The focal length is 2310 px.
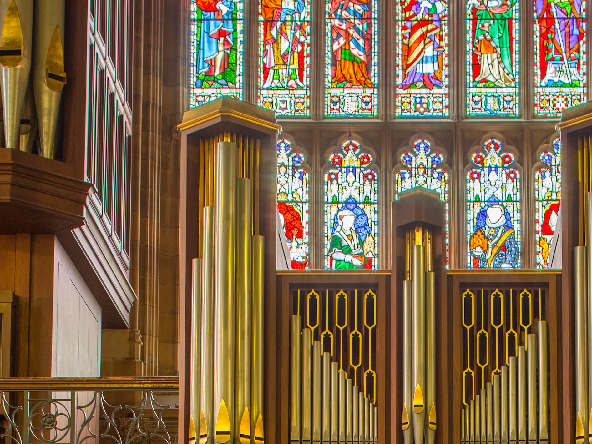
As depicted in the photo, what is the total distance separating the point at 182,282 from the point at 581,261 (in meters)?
2.96

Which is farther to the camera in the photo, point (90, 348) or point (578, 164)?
point (90, 348)

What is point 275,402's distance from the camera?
55.7ft

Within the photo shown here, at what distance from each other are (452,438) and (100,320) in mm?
6965

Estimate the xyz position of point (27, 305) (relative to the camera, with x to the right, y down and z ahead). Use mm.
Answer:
(-2287, 709, 19943)

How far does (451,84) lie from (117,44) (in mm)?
4144

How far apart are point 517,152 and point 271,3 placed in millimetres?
3246

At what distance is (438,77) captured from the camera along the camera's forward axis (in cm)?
2577

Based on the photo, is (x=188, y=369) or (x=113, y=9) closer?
(x=188, y=369)

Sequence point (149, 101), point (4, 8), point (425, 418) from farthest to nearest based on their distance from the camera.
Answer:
point (149, 101), point (4, 8), point (425, 418)

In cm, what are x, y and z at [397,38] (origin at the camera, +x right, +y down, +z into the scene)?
(113, -206, 2591)

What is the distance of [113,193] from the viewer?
899 inches

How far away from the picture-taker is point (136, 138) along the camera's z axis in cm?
2488

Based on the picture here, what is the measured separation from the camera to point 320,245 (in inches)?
993

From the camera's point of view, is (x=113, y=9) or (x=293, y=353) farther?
(x=113, y=9)

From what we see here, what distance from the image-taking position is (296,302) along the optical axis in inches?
679

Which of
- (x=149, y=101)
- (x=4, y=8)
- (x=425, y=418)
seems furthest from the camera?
(x=149, y=101)

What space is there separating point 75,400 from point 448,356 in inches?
141

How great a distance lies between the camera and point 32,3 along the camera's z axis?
20.2 meters

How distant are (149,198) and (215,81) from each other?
67.4 inches

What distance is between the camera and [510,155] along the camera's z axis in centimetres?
2545

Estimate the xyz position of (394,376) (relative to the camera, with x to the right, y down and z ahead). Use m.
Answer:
(0.72, 1.12, 16.87)

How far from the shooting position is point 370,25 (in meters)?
26.0
